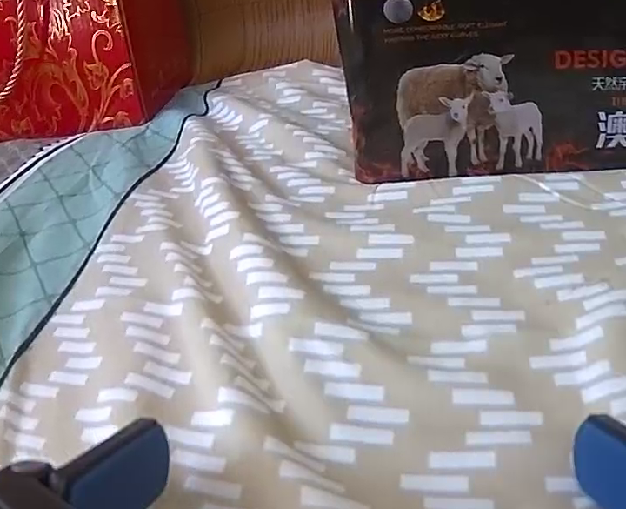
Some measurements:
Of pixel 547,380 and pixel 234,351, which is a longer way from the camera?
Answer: Pixel 234,351.
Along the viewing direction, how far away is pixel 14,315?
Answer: 228 mm.
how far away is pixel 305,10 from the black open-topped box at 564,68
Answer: 268 mm.
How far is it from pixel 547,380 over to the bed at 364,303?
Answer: 65 mm.
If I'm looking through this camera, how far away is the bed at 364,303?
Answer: 205 mm.
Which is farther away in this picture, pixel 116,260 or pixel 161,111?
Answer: Pixel 161,111.
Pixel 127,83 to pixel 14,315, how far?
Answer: 207 mm.
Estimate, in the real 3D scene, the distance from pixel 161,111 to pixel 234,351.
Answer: 272 mm.
